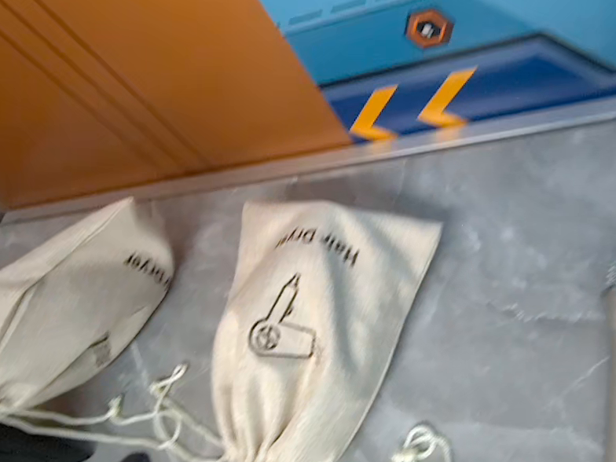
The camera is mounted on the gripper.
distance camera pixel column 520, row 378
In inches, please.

About 15.4in

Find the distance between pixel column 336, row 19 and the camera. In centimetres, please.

About 47.1cm

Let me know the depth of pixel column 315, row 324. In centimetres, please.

About 43.0cm

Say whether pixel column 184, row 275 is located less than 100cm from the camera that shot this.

Yes

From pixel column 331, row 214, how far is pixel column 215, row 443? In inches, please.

About 8.4in

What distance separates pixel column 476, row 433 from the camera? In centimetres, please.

About 39.1cm

